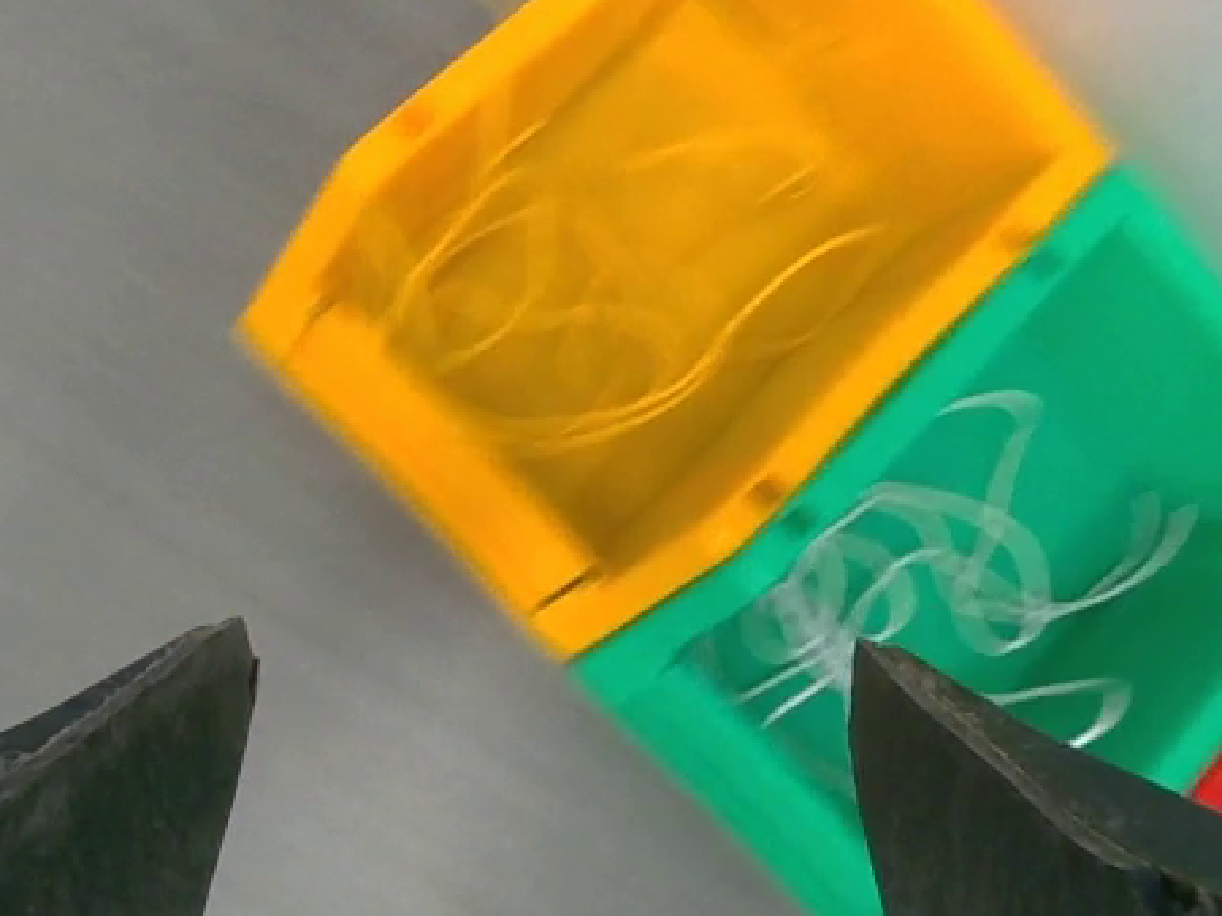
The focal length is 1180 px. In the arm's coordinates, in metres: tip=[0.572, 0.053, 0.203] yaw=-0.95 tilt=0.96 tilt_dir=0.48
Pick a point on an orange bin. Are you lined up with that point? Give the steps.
Orange bin: at (676, 218)
Where the gripper would land if lowered straight down: (434, 625)
Gap right in the image ≈ 0.069 m
Gap up in the image ≈ 0.119 m
Image right, in the arm's axes = (cos(yaw), sin(yaw)) = (cos(-0.95), sin(-0.95)) = (0.582, -0.813)
Image up, in the arm's axes = (-sin(yaw), cos(yaw)) = (0.813, 0.582)
Move = gap right · image right + gap up · image up = 0.069 · (0.582, -0.813) + 0.119 · (0.813, 0.582) = (0.137, 0.013) m
Target = tip + move = (0.572, 0.053) + (0.137, 0.013) = (0.709, 0.066) m
Distance to move = √(0.137² + 0.013²) = 0.138 m
Lined up (within 0.02 m)? 0.138 ≥ 0.02, so no
